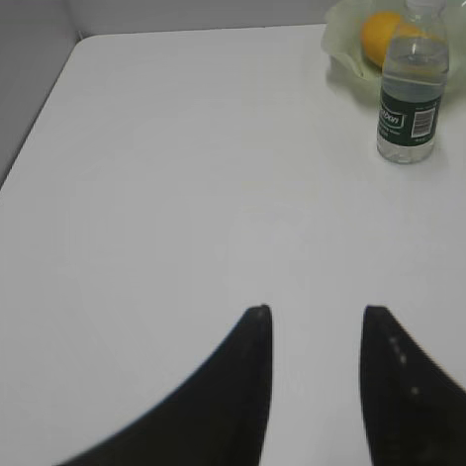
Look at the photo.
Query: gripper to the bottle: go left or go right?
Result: right
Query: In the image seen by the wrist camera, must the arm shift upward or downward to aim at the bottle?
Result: up
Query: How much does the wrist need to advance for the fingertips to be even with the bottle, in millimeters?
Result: 336
